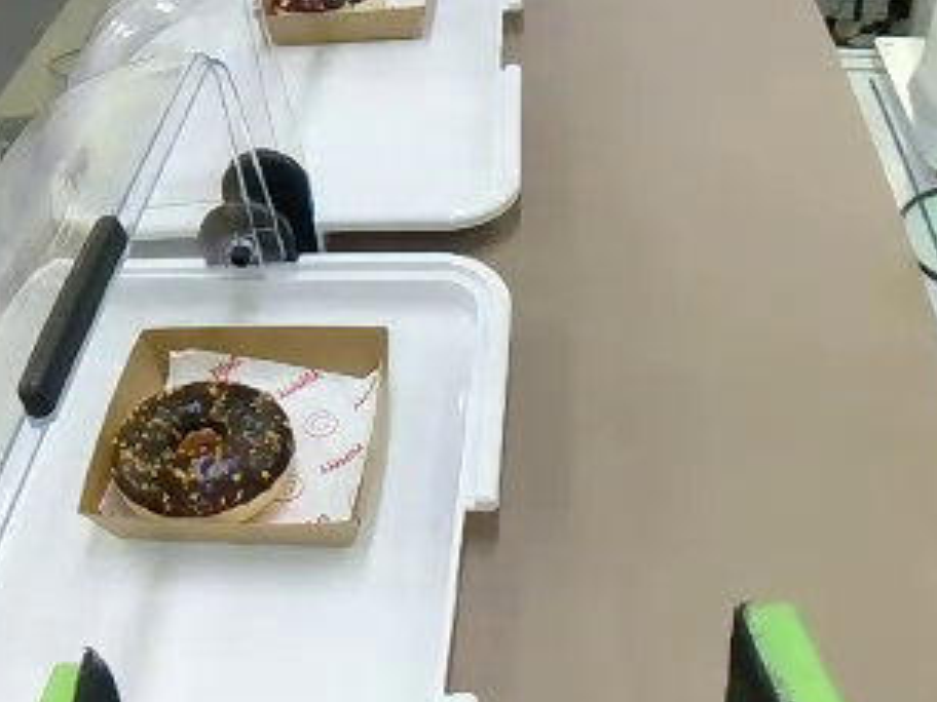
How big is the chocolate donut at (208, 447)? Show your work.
Physical size ≈ 9.0 cm
Edges: (115, 451), (294, 451)
Apparent size = 294 − 115 = 179 px
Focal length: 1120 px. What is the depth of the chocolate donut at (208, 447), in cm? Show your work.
Depth = focal length × physical size ÷ apparent size = 1120 × 9.0 ÷ 179 = 56.3 cm
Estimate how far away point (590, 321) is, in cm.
62.2
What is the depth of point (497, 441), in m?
0.536
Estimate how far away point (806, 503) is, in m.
0.511
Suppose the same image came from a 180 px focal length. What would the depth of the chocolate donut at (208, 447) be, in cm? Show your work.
Depth = focal length × physical size ÷ apparent size = 180 × 9.0 ÷ 179 = 9.1 cm
